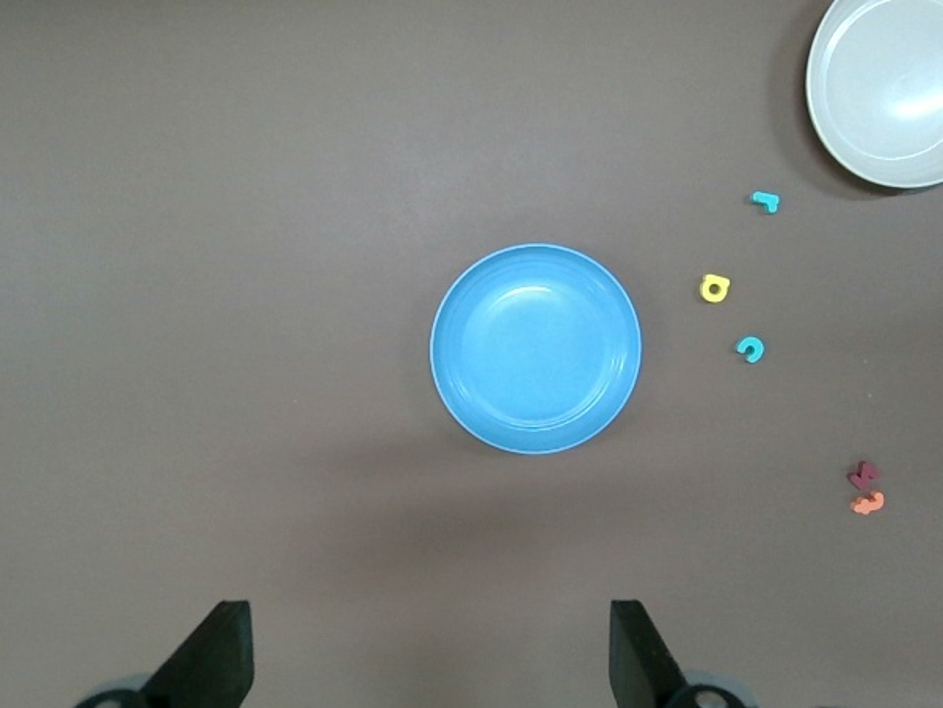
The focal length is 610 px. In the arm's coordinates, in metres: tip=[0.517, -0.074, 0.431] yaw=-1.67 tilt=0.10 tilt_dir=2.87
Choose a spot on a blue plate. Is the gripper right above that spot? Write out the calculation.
Blue plate: at (537, 330)
Spot straight below the gripper: (467, 365)
Offset right in the picture ≈ 0.067 m
Offset up in the picture ≈ 0.032 m
Picture right, in the arm's axes = (cos(yaw), sin(yaw)) = (cos(-1.67), sin(-1.67)) = (-0.099, -0.995)
Picture up, in the arm's axes = (-sin(yaw), cos(yaw)) = (0.995, -0.099)
Move = offset right × picture right + offset up × picture up = 0.067 × (-0.099, -0.995) + 0.032 × (0.995, -0.099) = (0.025, -0.070) m
Goal = tip + move = (0.517, -0.074) + (0.025, -0.070) = (0.542, -0.144) m
Length of the move = √(0.025² + (-0.070)²) = 0.074 m
Lined up (within 0.02 m)? 0.074 ≥ 0.02, so no
